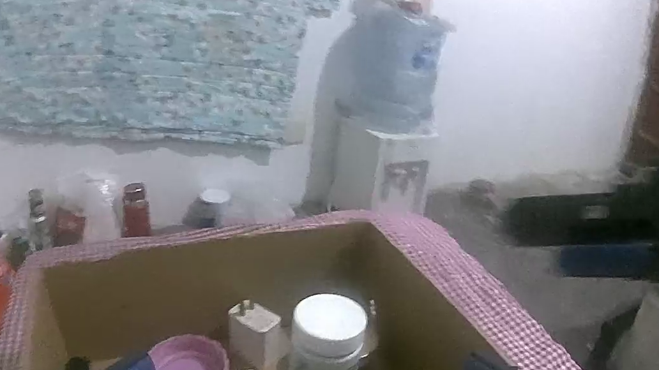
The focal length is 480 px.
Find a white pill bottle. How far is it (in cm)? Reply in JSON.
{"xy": [327, 332], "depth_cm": 39.7}
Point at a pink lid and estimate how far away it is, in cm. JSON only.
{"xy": [193, 366], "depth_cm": 49.7}
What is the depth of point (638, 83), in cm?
238.1
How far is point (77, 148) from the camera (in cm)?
147.5
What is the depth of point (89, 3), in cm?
120.3
